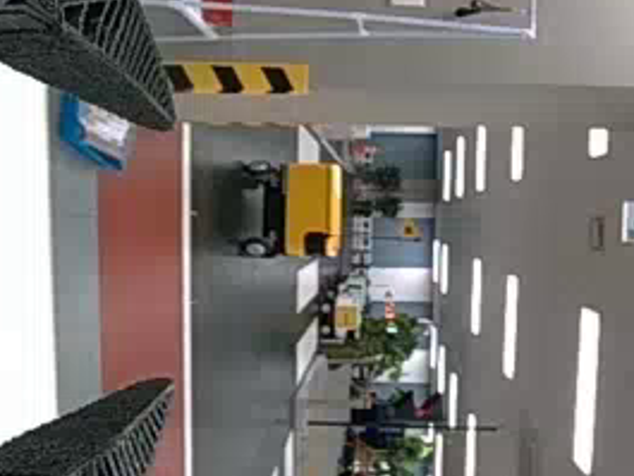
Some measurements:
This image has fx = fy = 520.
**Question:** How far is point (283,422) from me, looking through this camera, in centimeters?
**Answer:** About 609 cm

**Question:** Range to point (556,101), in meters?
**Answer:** About 2.05 m

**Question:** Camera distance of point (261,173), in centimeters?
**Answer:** About 415 cm

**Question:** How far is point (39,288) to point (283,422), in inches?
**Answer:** About 236 in

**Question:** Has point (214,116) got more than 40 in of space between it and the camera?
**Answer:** Yes

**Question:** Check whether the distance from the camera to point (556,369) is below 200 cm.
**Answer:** No

